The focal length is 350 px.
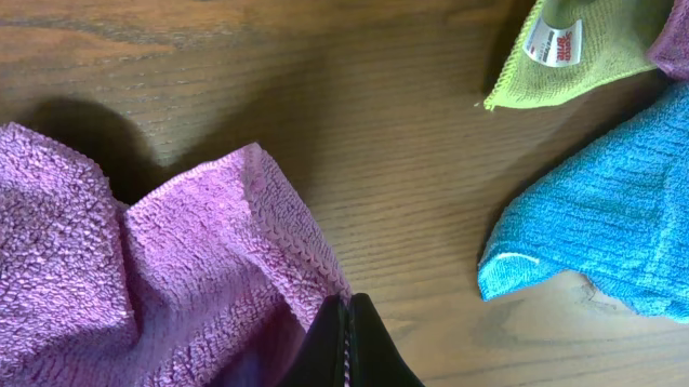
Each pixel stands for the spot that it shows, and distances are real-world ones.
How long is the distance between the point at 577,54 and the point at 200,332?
8.96 inches

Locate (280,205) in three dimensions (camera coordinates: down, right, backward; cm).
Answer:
(0.5, -2.5, -13.5)

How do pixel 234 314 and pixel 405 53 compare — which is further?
pixel 405 53

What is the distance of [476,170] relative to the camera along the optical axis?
211 mm

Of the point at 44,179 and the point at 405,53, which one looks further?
the point at 405,53

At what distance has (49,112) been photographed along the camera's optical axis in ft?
0.53

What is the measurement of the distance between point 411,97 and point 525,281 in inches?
5.63

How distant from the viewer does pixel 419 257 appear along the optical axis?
221 mm

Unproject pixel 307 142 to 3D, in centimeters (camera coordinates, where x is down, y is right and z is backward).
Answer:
(-2.8, -2.0, -18.8)

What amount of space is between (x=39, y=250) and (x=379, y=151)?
16.5 centimetres

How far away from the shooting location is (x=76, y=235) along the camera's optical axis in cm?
15.0

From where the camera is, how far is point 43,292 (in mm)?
153

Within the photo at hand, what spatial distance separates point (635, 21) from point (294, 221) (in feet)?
0.65

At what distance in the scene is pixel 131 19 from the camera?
158 mm

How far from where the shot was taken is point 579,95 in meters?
0.21

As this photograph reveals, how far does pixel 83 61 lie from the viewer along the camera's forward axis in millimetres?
159
